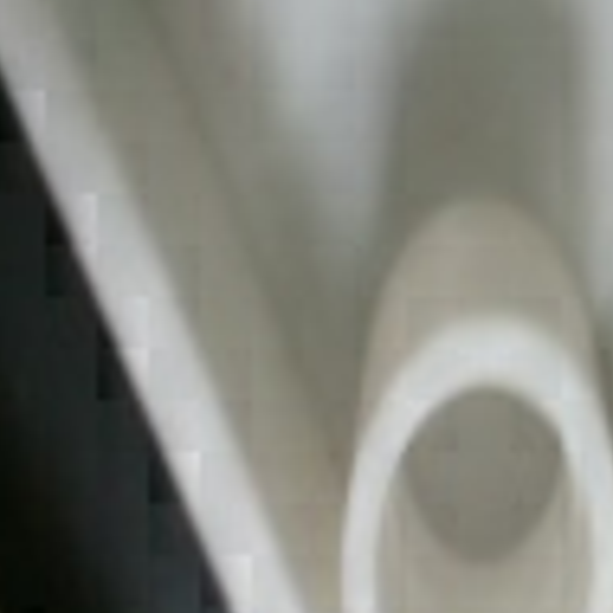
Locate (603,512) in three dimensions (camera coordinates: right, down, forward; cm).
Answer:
(3.3, 1.3, 11.2)

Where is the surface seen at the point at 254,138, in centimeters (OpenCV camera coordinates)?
(-0.7, -1.3, 13.8)

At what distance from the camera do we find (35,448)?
14.9 cm

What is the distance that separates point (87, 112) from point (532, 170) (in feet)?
0.189

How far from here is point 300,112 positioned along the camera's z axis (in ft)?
0.447

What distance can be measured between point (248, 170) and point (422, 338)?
0.036 metres

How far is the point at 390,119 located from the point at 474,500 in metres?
0.033

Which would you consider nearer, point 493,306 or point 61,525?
point 493,306

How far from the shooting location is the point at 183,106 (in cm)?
13.7

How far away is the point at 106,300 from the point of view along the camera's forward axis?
113mm

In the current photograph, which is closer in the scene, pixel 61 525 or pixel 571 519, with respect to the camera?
pixel 571 519

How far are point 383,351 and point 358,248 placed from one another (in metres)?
0.020

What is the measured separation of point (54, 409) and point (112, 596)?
0.057 ft

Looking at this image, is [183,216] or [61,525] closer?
[183,216]

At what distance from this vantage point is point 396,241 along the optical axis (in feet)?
0.453

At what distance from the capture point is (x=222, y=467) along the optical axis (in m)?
0.115

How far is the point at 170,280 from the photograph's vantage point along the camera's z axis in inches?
4.47

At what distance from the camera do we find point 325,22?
133 mm

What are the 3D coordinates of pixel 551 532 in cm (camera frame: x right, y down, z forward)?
(3.2, 1.7, 13.1)

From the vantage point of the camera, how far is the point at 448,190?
13.6cm

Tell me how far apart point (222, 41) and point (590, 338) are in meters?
0.053
